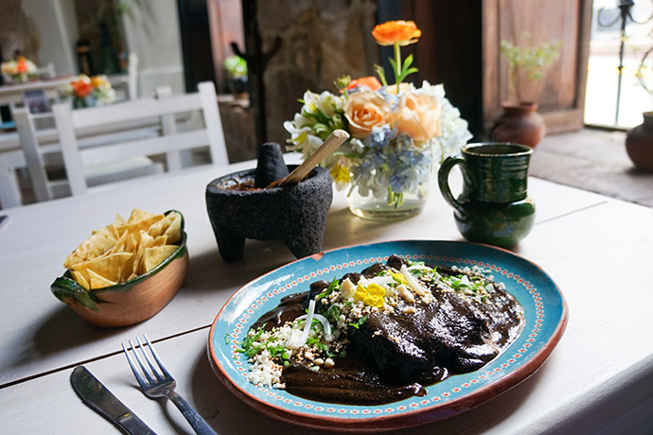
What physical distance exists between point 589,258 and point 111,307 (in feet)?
2.29

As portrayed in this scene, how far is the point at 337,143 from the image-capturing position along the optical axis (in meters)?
0.75

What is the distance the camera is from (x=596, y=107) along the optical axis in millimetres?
1679

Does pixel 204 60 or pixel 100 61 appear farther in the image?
pixel 100 61

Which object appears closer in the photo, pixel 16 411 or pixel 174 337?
pixel 16 411

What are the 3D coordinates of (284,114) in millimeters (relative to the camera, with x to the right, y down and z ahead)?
(-206, -503, 2449)

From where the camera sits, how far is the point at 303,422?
45 centimetres

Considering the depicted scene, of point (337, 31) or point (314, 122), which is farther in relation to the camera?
point (337, 31)

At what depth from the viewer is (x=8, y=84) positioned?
15.4 feet

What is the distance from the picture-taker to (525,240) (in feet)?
2.78

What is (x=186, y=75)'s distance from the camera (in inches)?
158

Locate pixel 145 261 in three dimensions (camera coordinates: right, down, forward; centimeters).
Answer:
(-25, 6, 70)

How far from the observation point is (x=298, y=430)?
48 cm

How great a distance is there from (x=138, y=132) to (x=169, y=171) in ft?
3.67

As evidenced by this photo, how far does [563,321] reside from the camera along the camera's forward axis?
547mm

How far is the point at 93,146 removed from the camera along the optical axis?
104 inches

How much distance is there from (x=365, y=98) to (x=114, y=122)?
1020mm

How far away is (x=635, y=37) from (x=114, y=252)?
144 cm

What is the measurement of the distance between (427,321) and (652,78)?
3.88 feet

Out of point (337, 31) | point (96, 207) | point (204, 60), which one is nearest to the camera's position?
point (96, 207)

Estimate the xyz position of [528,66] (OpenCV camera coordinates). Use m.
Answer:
(0.64, -0.48, 1.58)

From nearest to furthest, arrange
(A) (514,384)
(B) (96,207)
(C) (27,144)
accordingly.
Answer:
1. (A) (514,384)
2. (B) (96,207)
3. (C) (27,144)

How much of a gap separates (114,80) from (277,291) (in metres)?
4.60
